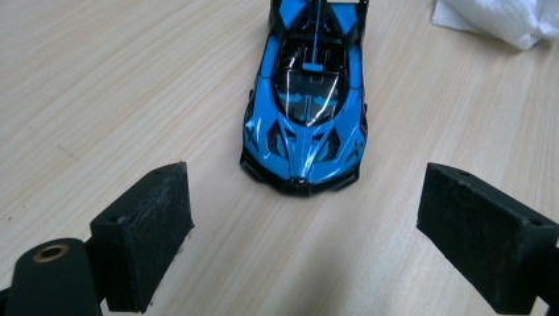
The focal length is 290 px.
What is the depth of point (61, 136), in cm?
17.5
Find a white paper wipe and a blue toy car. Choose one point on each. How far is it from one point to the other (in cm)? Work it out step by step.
White paper wipe: pixel (521, 21), depth ≈ 20.3 cm
Blue toy car: pixel (305, 119), depth ≈ 15.7 cm
Difference across the image ≈ 17.6 cm
Depth difference = 20.3 − 15.7 = 4.6 cm
Distance = √(difference across the image² + depth difference²) = √(17.6² + 4.6²) = 18.2 cm
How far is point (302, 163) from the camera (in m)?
0.150
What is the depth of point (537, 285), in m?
0.065
